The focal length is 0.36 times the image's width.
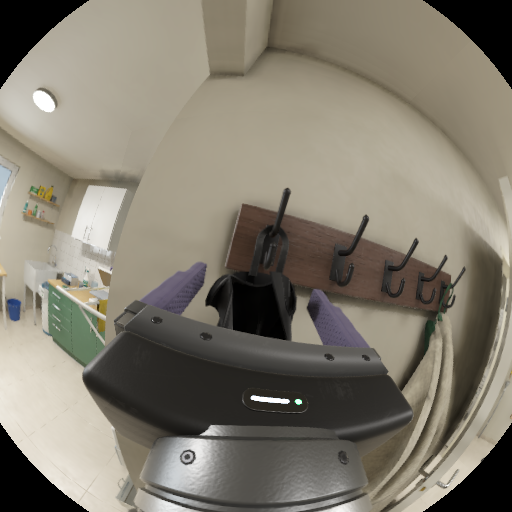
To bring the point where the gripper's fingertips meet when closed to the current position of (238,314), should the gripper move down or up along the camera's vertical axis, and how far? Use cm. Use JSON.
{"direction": "down", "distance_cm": 3.5}

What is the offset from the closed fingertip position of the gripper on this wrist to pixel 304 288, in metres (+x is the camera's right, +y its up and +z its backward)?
(0.073, -0.019, -0.094)

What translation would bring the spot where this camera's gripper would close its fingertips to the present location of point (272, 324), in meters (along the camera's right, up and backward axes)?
(0.015, -0.041, -0.004)

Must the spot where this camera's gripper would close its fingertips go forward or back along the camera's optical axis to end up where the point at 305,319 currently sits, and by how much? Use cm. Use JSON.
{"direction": "forward", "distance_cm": 8.9}

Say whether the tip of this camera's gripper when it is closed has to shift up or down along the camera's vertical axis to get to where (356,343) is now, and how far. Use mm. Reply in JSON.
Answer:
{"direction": "down", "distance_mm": 22}

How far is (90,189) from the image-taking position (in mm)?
1597

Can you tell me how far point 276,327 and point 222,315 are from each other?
7.0 cm

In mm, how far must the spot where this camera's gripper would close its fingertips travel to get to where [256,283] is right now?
11

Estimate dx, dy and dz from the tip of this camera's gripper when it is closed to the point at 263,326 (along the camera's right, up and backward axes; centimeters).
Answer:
(0.5, -4.3, -0.3)

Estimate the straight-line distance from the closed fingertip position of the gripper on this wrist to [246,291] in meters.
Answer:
0.021

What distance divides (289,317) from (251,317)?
0.131 feet

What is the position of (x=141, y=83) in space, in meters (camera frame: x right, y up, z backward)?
(-0.623, 0.939, -0.539)

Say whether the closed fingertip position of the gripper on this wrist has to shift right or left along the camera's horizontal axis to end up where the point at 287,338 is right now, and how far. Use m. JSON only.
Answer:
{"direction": "right", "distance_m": 0.026}

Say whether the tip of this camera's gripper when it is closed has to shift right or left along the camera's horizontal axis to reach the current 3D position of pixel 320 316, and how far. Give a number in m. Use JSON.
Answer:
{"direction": "right", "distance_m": 0.053}

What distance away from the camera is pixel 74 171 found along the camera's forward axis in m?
1.656

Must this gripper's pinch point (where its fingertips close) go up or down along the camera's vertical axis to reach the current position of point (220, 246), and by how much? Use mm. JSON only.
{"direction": "up", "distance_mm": 46}

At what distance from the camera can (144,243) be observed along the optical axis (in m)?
0.269

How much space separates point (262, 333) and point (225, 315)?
0.267 feet

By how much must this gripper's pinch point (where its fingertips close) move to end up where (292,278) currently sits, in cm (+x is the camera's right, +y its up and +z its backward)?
(4.9, 0.0, -7.5)

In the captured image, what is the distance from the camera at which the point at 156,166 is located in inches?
11.24
